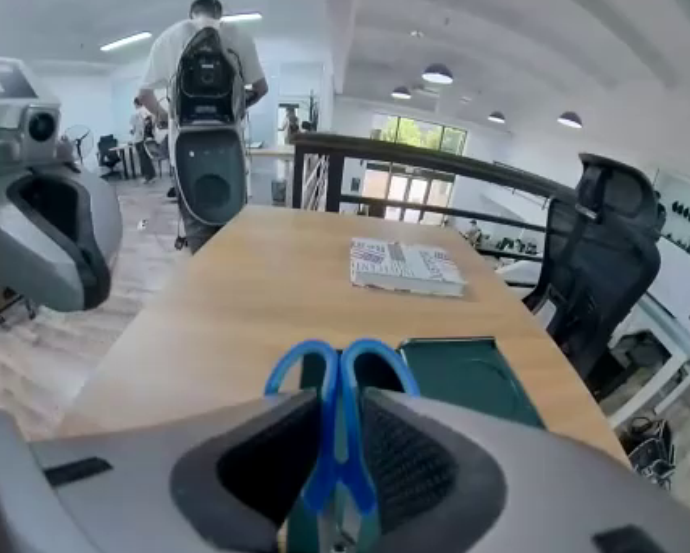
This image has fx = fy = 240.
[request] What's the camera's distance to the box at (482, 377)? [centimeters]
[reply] 25.4
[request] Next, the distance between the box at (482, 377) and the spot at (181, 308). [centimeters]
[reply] 46.7
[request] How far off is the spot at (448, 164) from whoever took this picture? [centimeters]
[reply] 89.6
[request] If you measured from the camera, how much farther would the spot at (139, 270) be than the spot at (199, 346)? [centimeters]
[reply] 138.2
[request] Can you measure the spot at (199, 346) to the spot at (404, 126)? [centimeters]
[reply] 678.8
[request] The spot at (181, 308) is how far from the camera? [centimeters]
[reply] 37.8
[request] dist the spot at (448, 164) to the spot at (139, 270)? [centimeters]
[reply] 233.9
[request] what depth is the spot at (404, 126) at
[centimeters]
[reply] 557.8
